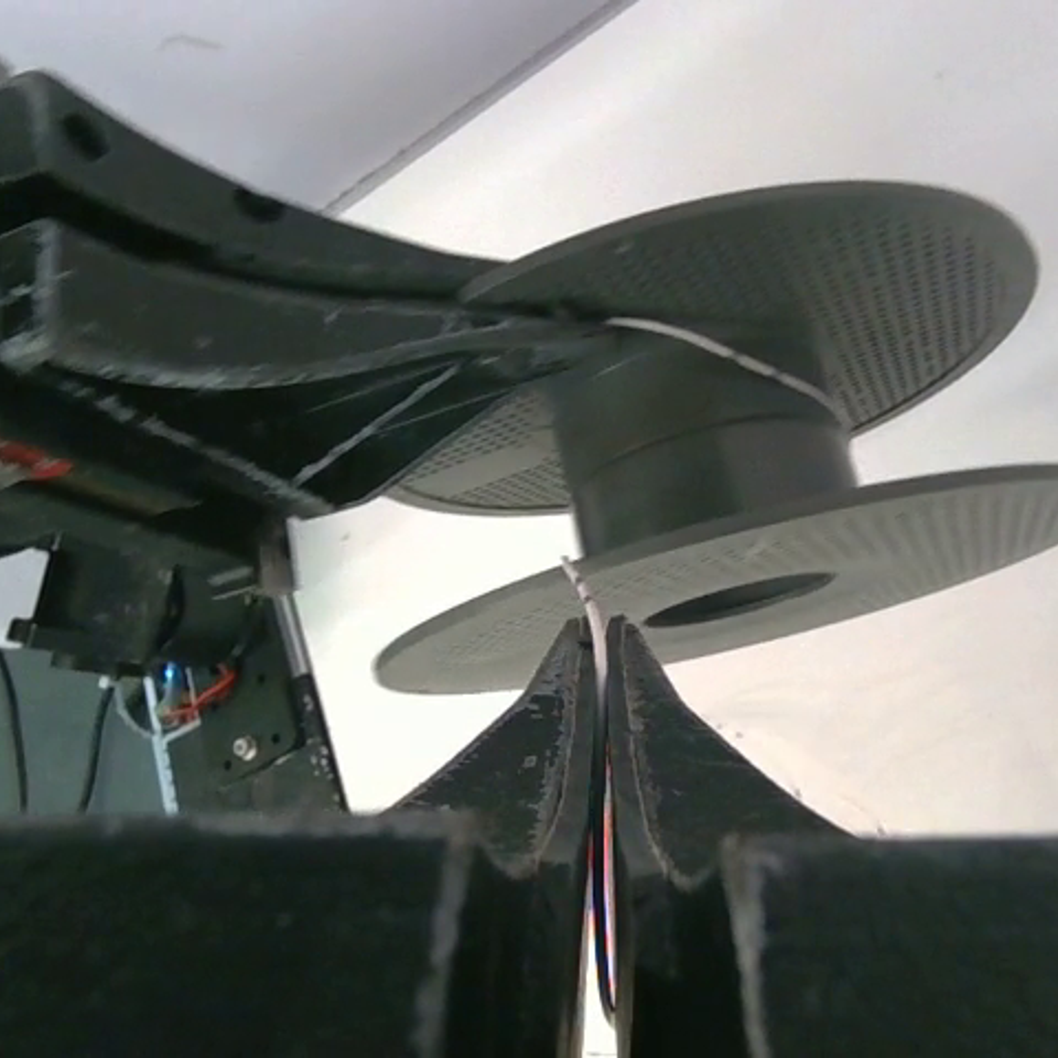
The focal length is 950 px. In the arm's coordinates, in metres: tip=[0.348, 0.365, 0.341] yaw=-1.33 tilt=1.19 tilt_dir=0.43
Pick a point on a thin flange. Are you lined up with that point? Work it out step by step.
Thin flange: pixel (781, 571)
Going straight down, the gripper lands at: (905, 732)
Gap right in the picture ≈ 0.010 m (as if seen from straight overhead; perspective puts the point's pixel left of the landing spot)
Gap up in the picture ≈ 0.025 m
Picture right, in the arm's axes = (cos(yaw), sin(yaw)) = (cos(-1.33), sin(-1.33)) = (0.238, -0.971)
Picture up, in the arm's axes = (-sin(yaw), cos(yaw)) = (0.971, 0.238)
Move = gap right × picture right + gap up × picture up = 0.010 × (0.238, -0.971) + 0.025 × (0.971, 0.238) = (0.027, -0.004) m
Goal = tip + move = (0.348, 0.365) + (0.027, -0.004) = (0.375, 0.361) m
Distance to move = √(0.027² + (-0.004)²) = 0.027 m
Lined up (within 0.02 m)? 0.027 ≥ 0.02, so no
